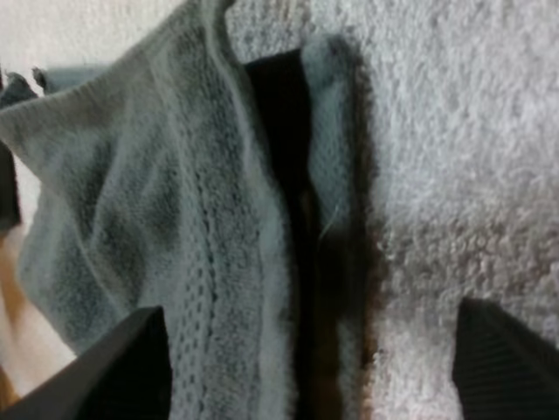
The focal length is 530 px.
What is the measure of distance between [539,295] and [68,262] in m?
0.236

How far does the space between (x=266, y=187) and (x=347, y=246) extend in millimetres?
30

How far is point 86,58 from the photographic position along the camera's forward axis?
25.2 cm

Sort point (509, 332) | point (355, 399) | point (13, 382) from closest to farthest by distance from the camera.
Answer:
point (509, 332) → point (355, 399) → point (13, 382)

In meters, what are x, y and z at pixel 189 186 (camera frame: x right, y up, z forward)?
(-0.031, 0.010, 0.169)

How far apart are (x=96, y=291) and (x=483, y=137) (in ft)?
0.721

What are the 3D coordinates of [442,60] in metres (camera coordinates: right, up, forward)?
(0.031, 0.031, 0.106)

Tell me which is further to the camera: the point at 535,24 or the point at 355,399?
the point at 355,399

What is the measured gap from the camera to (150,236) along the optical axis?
21.1cm

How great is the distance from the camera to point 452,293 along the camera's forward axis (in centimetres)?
11.3

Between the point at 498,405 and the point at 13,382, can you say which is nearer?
the point at 498,405

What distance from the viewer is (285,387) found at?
6.16 inches

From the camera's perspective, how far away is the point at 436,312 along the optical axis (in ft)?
0.385

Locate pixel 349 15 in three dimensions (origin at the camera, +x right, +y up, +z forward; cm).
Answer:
(1.5, 4.7, 12.3)

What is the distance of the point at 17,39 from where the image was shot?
0.342 m

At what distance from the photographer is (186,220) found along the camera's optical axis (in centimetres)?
17.8

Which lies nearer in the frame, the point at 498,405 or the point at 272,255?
the point at 498,405

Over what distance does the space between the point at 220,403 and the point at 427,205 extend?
10.0 cm

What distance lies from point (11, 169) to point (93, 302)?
0.204m

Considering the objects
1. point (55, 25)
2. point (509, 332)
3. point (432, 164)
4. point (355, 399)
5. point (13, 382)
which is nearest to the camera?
point (509, 332)

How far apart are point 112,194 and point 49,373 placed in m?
0.294

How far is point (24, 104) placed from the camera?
0.874 feet

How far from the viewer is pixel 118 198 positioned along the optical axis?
21.9cm
